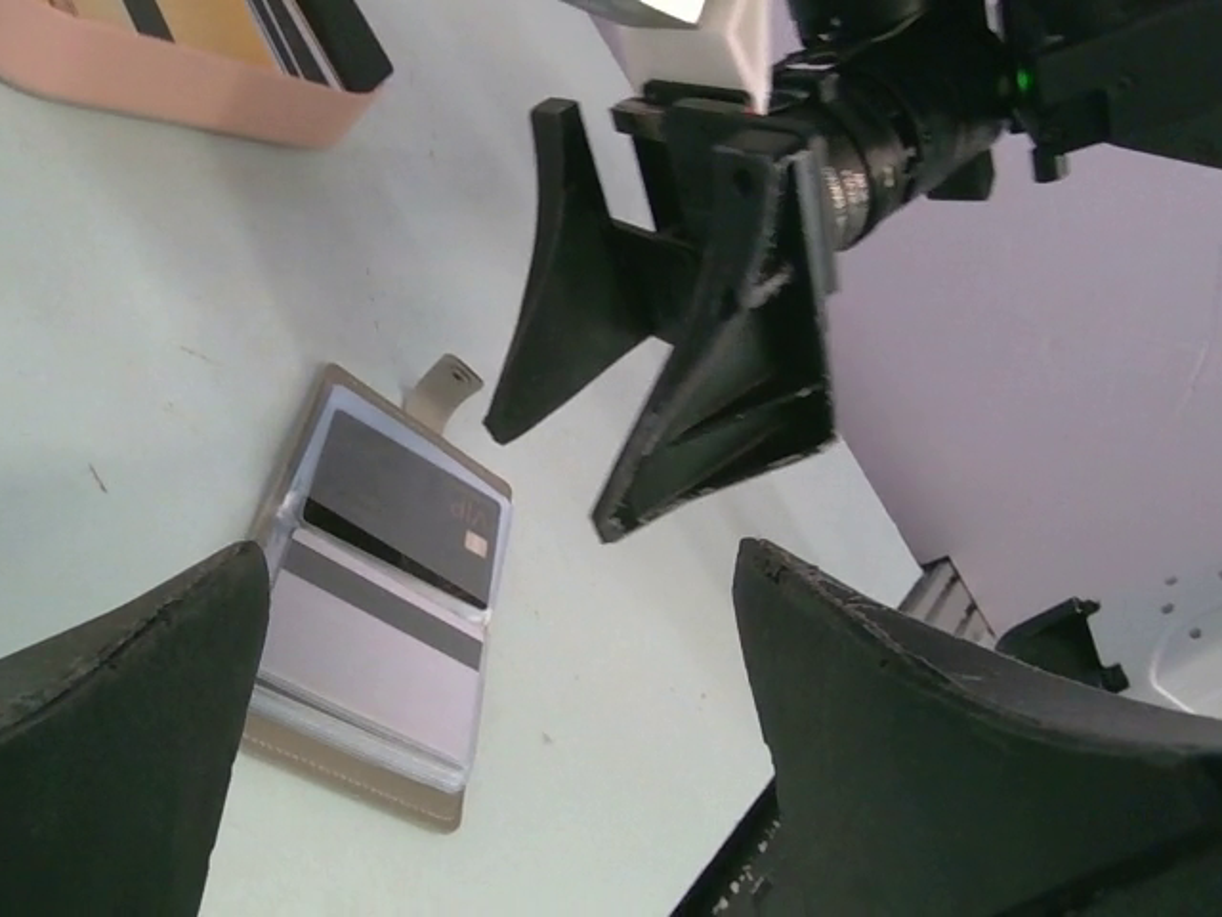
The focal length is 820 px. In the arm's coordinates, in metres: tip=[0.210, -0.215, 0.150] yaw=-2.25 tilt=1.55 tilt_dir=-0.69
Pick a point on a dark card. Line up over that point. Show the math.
Dark card: at (388, 505)
Spot straight below the gripper: (178, 758)
Gap right in the image ≈ 0.052 m
Gap up in the image ≈ 0.105 m
Image right, in the arm's axes = (cos(yaw), sin(yaw)) = (cos(-2.25), sin(-2.25)) = (-0.628, -0.778)
Image up, in the arm's axes = (-sin(yaw), cos(yaw)) = (0.778, -0.628)
Move = gap right × image right + gap up × image up = 0.052 × (-0.628, -0.778) + 0.105 × (0.778, -0.628) = (0.049, -0.106) m
Goal = tip + move = (0.210, -0.215) + (0.049, -0.106) = (0.259, -0.321) m
Distance to move = √(0.049² + (-0.106)²) = 0.117 m
Lined up before the move (within 0.02 m)? 0.117 ≥ 0.02, so no
